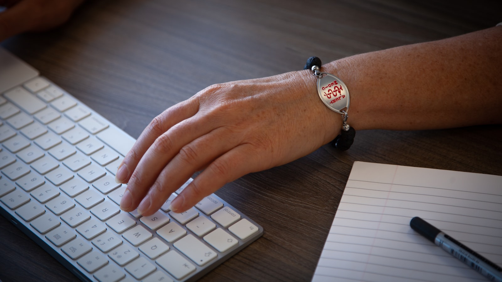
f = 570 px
(1) What distance is the space bar at (116, 140) from the camera at? (in inches)
Solution: 18.7 in.
(2) Along the viewing direction, how far away is the keyboard key at (195, 250)? (in inches)
Solution: 15.6 in.
(3) Can you tell how far the bracelet at (333, 101) is from the camera? (in inches)
Solution: 18.2 in.
(4) Ranking the shift key at (25, 100) and point (436, 183) by distance from the camera, which comes out farther?
Solution: The shift key at (25, 100).
(5) Give me the depth of point (103, 208). (in inches)
Solution: 16.7 in.
